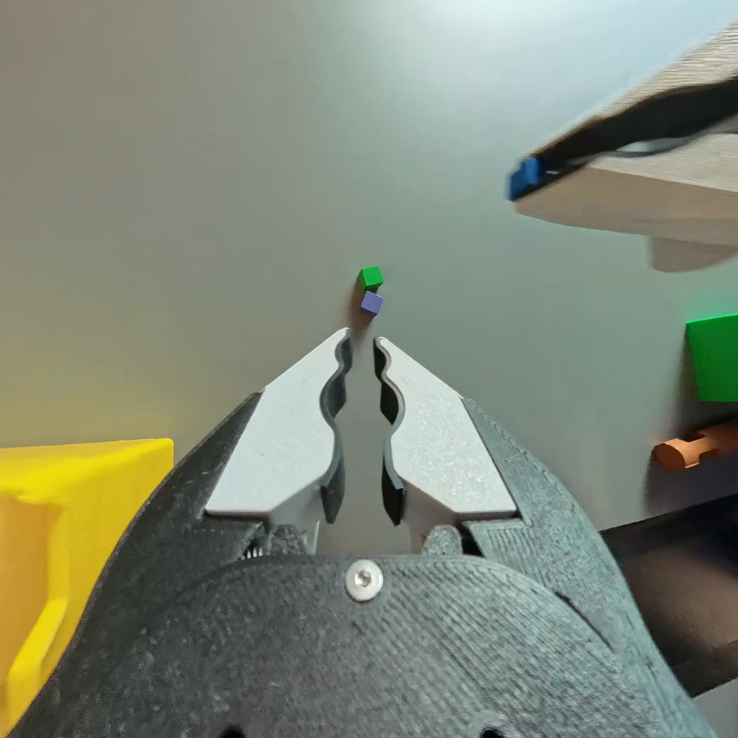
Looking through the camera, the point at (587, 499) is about 20.5 cm away.
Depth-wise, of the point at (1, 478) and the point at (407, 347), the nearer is the point at (1, 478).
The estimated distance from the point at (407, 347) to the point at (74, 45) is 22.7 cm.
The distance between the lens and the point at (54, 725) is 3.9 cm.
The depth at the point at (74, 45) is 15.4 cm.
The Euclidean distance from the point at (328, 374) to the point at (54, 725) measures 8.3 cm.
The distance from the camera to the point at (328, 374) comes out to 10.5 cm.
